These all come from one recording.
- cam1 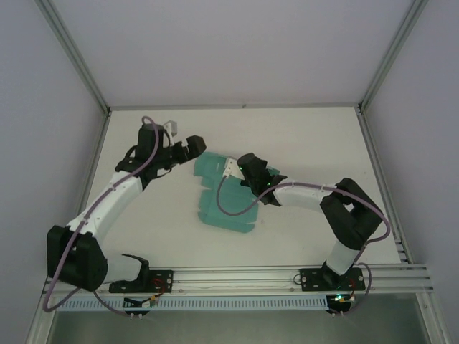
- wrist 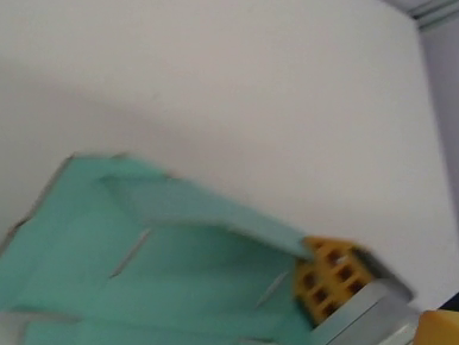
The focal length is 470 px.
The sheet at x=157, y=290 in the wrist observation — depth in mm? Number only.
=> 279
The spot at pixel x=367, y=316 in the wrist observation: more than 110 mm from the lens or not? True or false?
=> True
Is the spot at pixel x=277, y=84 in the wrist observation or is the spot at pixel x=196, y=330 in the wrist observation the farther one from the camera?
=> spot at pixel x=277, y=84 in the wrist observation
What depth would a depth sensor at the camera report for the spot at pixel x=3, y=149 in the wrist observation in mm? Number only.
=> 269
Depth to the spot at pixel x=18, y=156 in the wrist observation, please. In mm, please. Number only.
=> 274
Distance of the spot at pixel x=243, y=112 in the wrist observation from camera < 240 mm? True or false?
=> False
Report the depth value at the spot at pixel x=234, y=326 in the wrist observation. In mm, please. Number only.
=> 319
